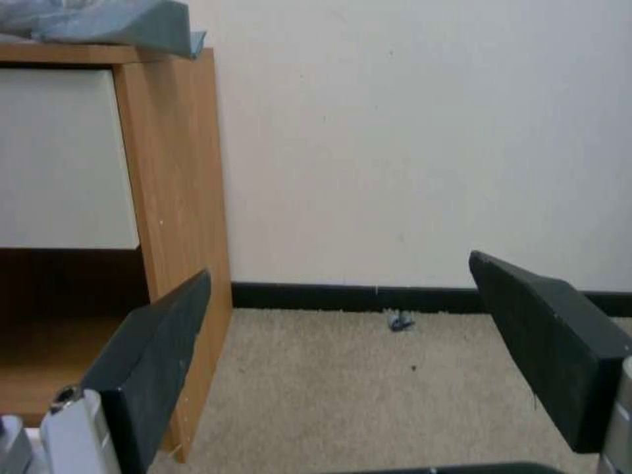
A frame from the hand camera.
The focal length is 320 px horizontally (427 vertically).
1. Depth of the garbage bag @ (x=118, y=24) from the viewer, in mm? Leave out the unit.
336
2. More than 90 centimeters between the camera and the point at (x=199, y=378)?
no
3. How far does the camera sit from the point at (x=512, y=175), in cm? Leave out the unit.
68.3
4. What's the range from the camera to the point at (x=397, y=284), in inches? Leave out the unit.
30.7
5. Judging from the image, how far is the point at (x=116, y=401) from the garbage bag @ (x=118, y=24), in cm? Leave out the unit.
36.9
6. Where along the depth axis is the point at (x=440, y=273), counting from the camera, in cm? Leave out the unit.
76.6
